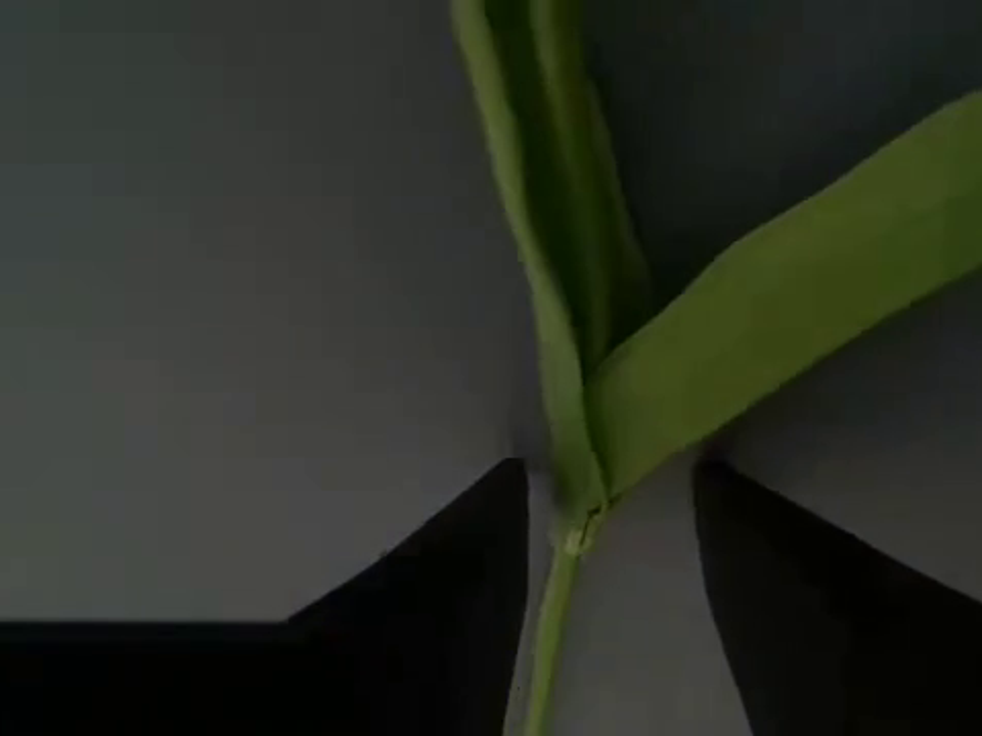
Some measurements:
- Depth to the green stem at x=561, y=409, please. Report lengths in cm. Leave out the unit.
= 9.3
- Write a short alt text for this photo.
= A green leafy plant with a thin stem lies on a grey surface between two dark gripper fingers in dim light.
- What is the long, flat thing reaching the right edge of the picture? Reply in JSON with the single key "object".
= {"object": "green leaf"}
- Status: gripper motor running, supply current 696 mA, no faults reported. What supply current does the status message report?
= 696 mA
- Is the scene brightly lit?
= No, it's quite dark.
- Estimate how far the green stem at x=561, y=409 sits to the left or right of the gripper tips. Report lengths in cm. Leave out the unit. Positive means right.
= -1.0
